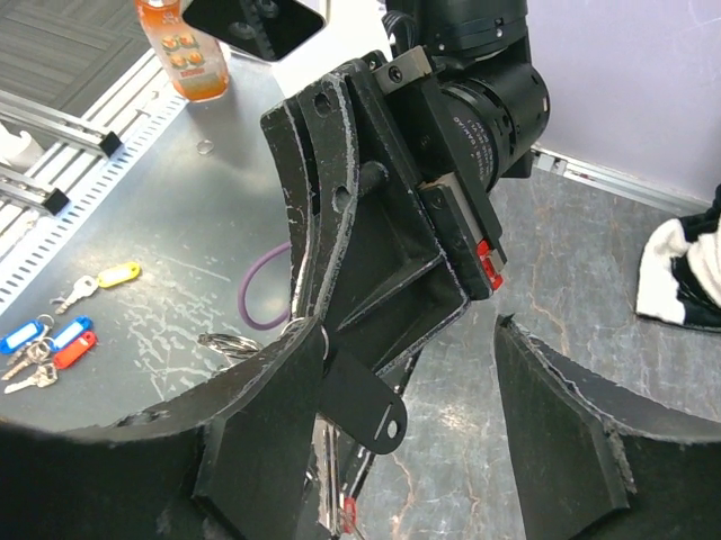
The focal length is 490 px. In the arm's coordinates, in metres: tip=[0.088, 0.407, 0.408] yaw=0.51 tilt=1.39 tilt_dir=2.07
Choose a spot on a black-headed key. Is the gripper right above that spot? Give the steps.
Black-headed key: at (364, 406)
Where the gripper would land: (406, 359)
Offset right in the picture ≈ -0.015 m
Offset up in the picture ≈ -0.017 m
Picture right, in the arm's axes = (cos(yaw), sin(yaw)) = (cos(0.51), sin(0.51)) = (0.873, 0.488)
Picture up, in the arm's axes = (-sin(yaw), cos(yaw)) = (-0.488, 0.873)
Move = offset right × picture right + offset up × picture up = -0.015 × (0.873, 0.488) + (-0.017) × (-0.488, 0.873) = (-0.005, -0.022) m
Target = tip + move = (0.088, 0.407) + (-0.005, -0.022) = (0.083, 0.385) m
Length of the move = √((-0.005)² + (-0.022)²) = 0.023 m
Lined up (within 0.02 m)? 0.023 ≥ 0.02, so no
